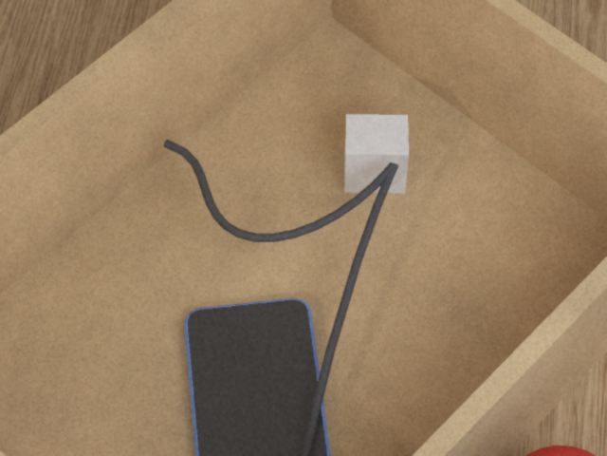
lens-to-block at <375, 150> distance - 36 inches
lens-to-spot at pixel <84, 268> distance - 36 inches
direct distance the block at <375, 150>–the spot at pixel <25, 13> - 11 inches
nearer to lens (the spot at pixel <25, 13> / the spot at pixel <174, 441>) - the spot at pixel <174, 441>
